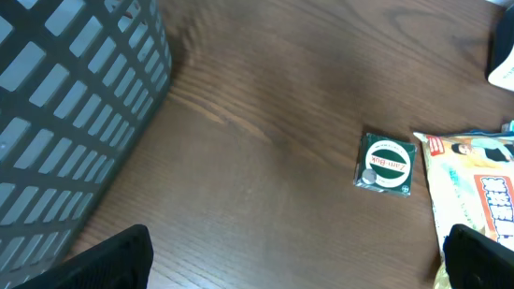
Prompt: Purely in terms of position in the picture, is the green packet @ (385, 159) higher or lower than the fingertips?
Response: Higher.

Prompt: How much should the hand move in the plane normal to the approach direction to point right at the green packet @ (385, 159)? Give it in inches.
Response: 4.2 in right; 4.4 in down.

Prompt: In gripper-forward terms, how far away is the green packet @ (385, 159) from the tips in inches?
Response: 9.4 in.

